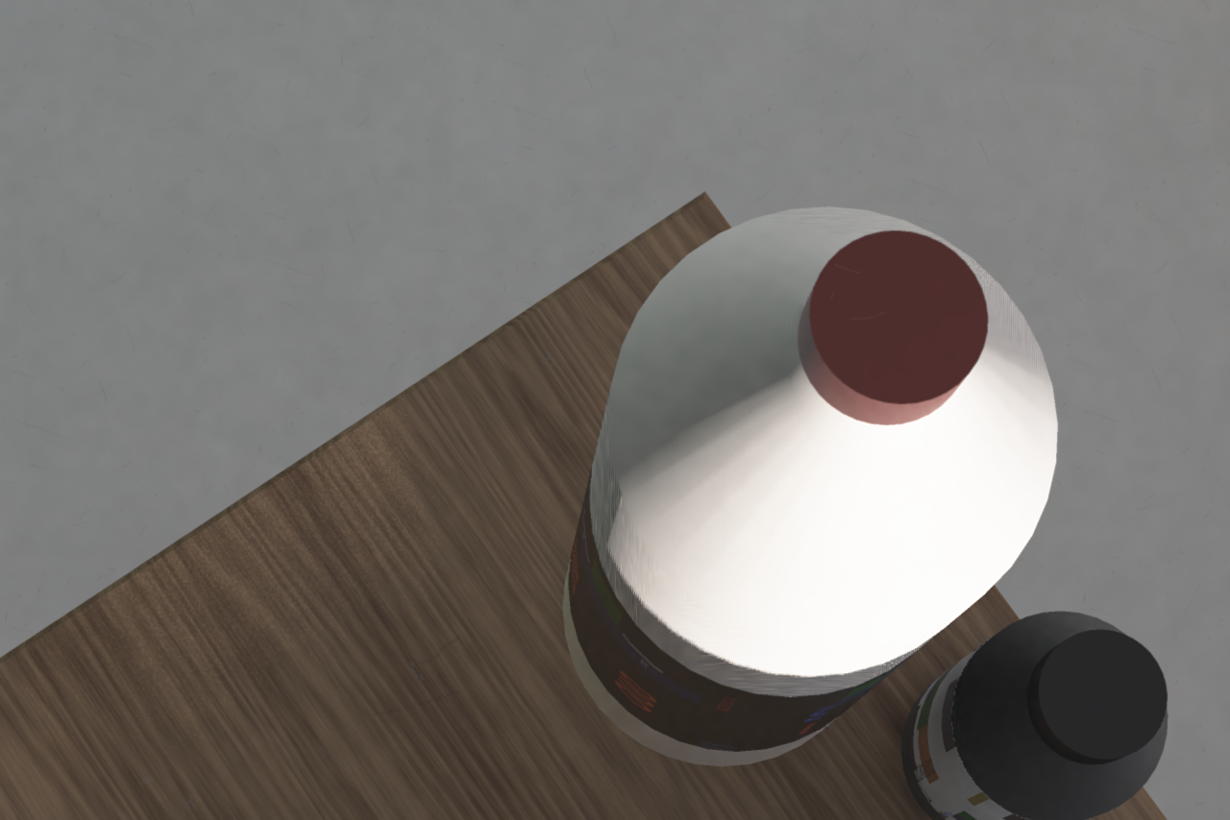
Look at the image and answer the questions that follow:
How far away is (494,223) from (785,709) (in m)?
1.039

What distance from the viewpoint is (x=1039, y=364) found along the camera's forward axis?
20.47 inches

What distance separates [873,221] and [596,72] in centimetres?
114.5

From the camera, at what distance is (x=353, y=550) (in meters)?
0.744

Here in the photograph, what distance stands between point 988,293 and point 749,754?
0.752 feet

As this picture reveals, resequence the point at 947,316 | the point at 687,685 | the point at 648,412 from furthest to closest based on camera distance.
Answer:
the point at 687,685, the point at 648,412, the point at 947,316

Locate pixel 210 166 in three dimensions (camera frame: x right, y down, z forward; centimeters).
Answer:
(-24.5, -14.8, 162.2)

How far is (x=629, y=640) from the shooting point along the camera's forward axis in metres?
0.609

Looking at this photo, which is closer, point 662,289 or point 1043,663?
point 662,289

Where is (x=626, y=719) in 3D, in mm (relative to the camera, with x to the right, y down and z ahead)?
(3, 83, 713)

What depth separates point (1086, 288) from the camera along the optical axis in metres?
1.636

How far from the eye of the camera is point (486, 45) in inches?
64.95

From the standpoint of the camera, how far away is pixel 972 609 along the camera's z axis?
75.0cm

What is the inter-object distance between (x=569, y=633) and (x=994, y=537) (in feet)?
0.785

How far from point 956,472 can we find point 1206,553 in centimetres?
116.1

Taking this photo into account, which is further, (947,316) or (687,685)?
(687,685)

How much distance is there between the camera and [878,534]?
485mm

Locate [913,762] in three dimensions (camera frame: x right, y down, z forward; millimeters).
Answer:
(81, 95, 722)

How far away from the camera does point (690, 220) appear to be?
0.772m

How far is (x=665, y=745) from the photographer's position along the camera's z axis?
0.716 metres

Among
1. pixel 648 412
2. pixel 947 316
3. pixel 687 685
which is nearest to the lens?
pixel 947 316

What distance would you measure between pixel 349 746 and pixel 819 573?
0.884 feet
